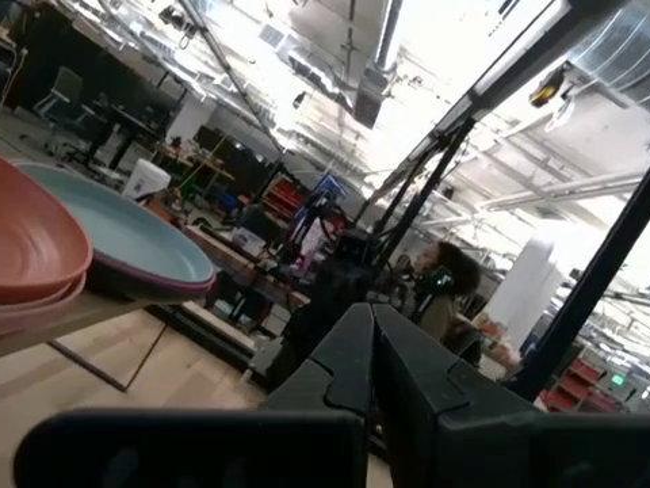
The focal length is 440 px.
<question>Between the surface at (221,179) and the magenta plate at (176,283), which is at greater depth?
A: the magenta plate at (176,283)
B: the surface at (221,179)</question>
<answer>B</answer>
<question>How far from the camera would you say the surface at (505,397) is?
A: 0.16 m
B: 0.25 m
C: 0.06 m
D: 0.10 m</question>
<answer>C</answer>
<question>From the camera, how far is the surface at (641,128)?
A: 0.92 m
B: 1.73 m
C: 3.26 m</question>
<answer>C</answer>
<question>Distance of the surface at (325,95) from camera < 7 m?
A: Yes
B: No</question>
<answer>A</answer>
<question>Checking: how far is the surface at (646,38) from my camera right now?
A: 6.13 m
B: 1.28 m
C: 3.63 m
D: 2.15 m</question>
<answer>D</answer>
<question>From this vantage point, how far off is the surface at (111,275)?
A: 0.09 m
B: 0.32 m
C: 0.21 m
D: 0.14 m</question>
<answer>B</answer>
